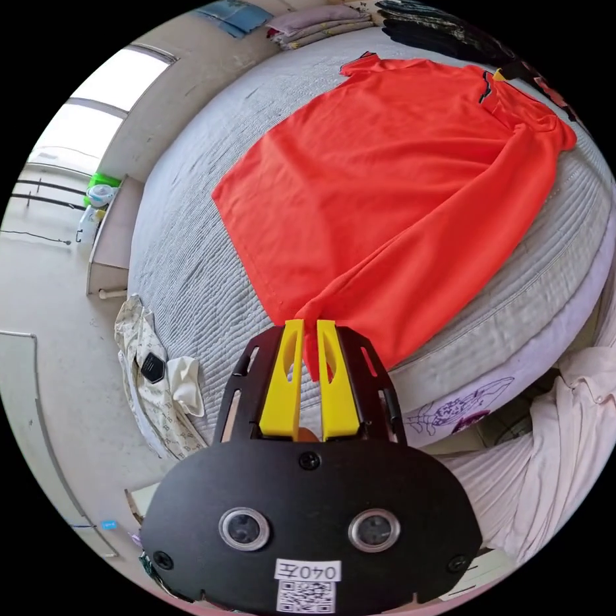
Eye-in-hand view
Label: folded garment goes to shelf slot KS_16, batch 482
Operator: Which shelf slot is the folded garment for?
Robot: Slot KS_16
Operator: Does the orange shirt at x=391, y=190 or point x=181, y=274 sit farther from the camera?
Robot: point x=181, y=274
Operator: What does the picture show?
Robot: A gripper with yellow fingers holds the edge of a red-orange garment spread on a bed, with other fabrics and clothes around the room.
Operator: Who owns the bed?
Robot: Can't tell from the photo.
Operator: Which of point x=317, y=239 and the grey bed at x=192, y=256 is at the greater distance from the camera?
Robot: the grey bed at x=192, y=256
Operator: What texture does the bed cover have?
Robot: It has a quilted texture with rows of stitched lines.
